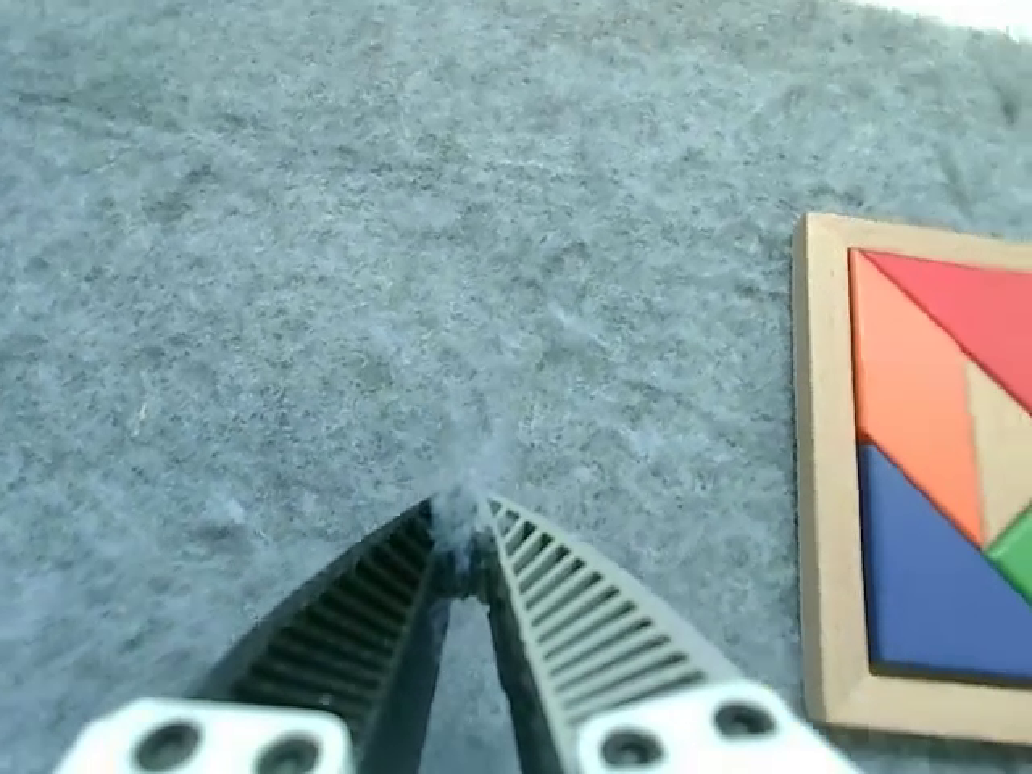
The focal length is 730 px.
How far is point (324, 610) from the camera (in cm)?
9.5
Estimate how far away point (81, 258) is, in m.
0.17
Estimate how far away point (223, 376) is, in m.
0.16
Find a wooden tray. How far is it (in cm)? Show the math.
Location: (826, 484)
Endpoints: (911, 226), (911, 732)
Span in pixels = 732 − 226 = 506 px
Physical span ≈ 11.7 cm
Distance from the camera = focal length × physical span ÷ span in pixels = 730 × 11.7 ÷ 506 = 16.9 cm
